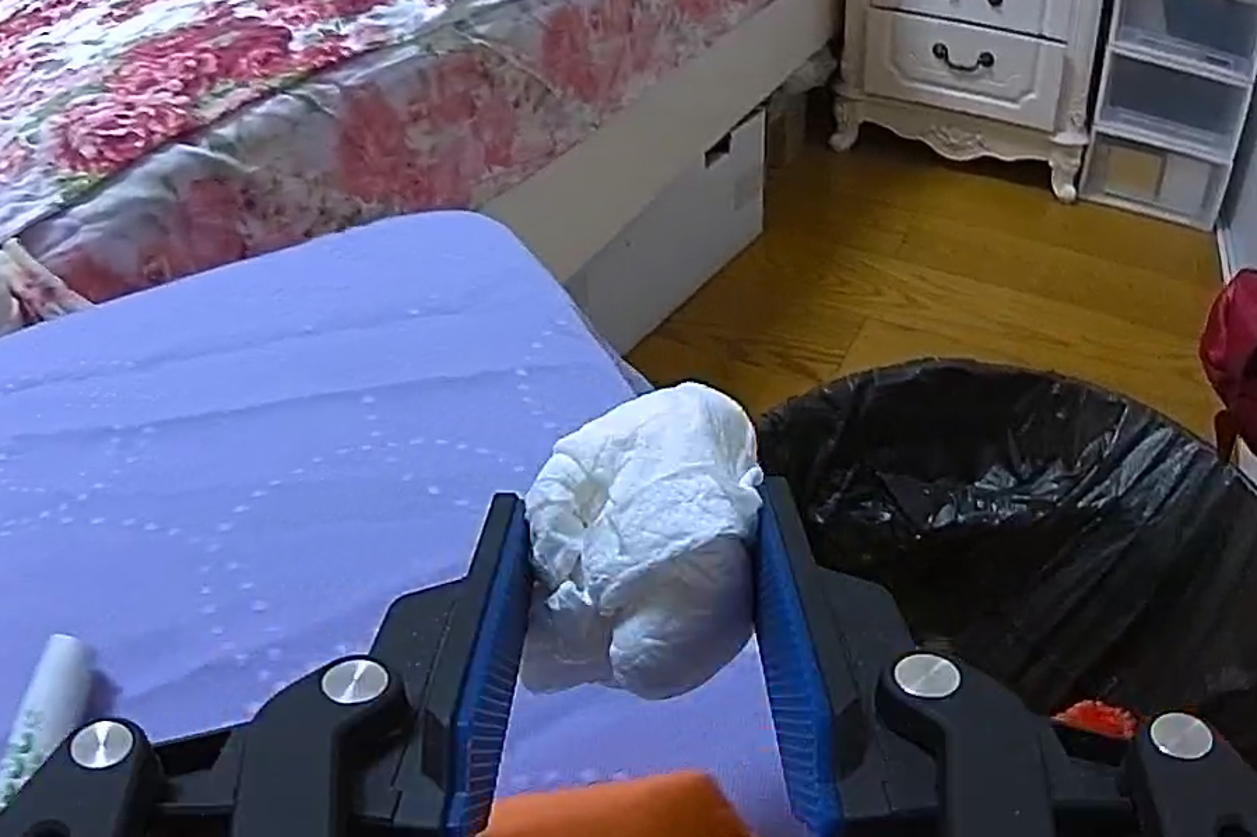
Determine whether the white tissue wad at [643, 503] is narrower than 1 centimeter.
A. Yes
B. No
B
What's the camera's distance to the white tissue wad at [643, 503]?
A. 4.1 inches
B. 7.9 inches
A
